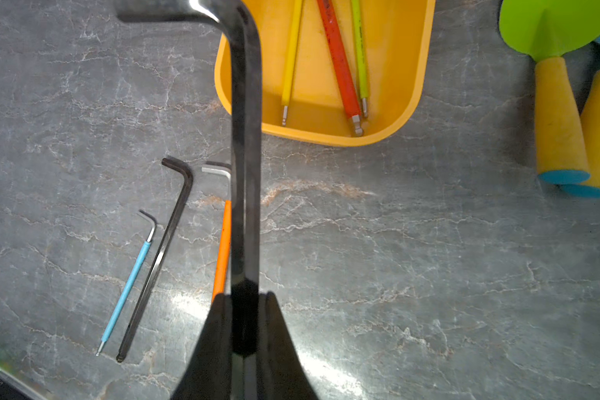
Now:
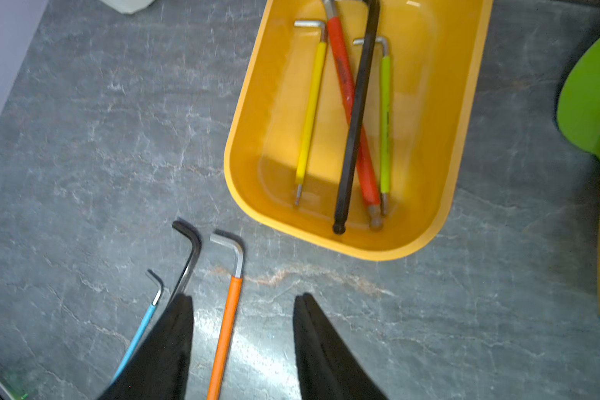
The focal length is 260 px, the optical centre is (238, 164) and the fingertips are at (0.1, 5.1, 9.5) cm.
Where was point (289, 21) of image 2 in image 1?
out of view
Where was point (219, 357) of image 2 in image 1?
[219, 277]
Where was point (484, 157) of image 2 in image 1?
[443, 66]
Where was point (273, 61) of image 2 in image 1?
out of view
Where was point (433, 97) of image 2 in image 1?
[399, 12]
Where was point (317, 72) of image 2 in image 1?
out of view
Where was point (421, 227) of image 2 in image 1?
[398, 112]
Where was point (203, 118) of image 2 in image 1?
[186, 58]
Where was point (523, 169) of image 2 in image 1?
[475, 73]
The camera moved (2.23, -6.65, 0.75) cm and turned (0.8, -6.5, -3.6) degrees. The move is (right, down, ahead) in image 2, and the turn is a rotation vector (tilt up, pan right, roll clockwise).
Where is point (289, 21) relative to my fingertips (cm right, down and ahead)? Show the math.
Same point in image 1: out of view, so can't triangulate
Depth by eye ≈ 27.3 cm
Right of the camera ≈ 5.4 cm
Down from the camera ≈ -14.0 cm
Offset = (right, down, depth) − fingertips = (5.4, -14.0, 27.3) − (0.1, 5.1, 9.5) = (5.3, -19.1, 17.8) cm
Would the fingertips close on that exact spot? no
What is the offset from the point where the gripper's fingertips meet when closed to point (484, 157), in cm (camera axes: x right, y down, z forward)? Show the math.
Same point in image 1: (443, 66)
Lens distortion: small, but non-square pixels can throw off triangulation
Depth by eye ≈ 22.2 cm
Right of the camera = (x − centre x) × depth / focal length = (484 − 238) × 22.2 / 260 = 21.0 cm
Down from the camera = (y − centre y) × depth / focal length = (157 − 164) × 22.2 / 260 = -0.6 cm
Offset = (right, down, depth) − fingertips = (21.0, -0.6, 22.2) − (0.1, 5.1, 9.5) = (20.9, -5.7, 12.7) cm
Would the fingertips close on that exact spot? no
